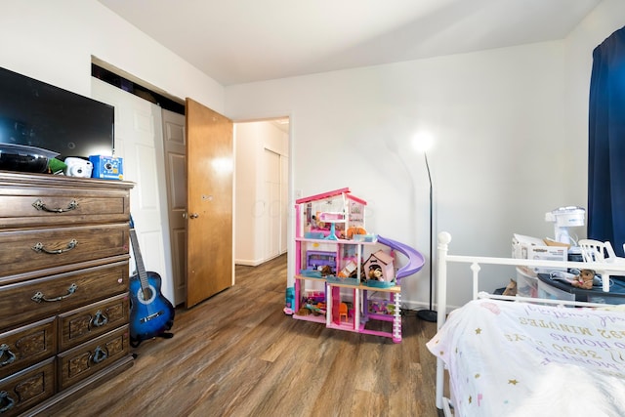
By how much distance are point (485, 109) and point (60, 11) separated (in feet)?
11.0

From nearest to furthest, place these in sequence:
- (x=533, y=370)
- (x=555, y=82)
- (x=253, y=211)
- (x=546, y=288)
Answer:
1. (x=533, y=370)
2. (x=546, y=288)
3. (x=555, y=82)
4. (x=253, y=211)

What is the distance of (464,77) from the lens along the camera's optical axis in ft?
8.11

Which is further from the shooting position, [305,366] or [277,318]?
[277,318]

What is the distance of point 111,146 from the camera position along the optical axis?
1826 millimetres

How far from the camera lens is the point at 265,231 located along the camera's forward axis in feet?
14.8

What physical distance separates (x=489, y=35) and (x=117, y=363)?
3719 mm

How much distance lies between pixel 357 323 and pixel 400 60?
258 centimetres

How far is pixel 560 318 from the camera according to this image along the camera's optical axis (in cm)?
99

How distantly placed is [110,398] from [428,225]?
107 inches

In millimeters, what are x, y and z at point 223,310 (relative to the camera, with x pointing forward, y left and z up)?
(2576, 899, -1022)

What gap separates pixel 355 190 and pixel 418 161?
0.69 metres

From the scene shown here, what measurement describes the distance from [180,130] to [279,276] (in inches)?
89.3

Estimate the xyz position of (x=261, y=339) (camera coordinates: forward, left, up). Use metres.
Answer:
(2.06, 0.41, -1.05)

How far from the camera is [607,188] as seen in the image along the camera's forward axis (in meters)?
1.73

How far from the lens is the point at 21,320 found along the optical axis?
46.6 inches

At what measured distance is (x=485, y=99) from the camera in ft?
7.93

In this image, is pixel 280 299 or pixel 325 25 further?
pixel 280 299

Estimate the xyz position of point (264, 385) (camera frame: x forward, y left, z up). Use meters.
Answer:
(1.54, 0.29, -1.06)

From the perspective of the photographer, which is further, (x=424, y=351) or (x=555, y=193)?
(x=555, y=193)

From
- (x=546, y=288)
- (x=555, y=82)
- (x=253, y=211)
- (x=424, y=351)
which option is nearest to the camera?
(x=546, y=288)

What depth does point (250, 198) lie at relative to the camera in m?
4.30

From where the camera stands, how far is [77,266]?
4.55 ft
